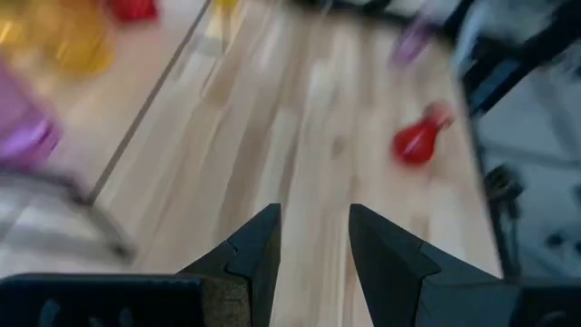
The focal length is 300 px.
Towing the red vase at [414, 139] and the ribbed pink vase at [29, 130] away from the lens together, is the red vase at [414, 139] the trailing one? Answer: no
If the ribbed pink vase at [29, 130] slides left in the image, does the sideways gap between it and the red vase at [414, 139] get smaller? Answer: no
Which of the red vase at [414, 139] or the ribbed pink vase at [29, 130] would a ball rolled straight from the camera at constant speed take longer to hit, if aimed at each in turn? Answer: the red vase
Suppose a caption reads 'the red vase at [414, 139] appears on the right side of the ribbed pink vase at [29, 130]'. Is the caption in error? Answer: no
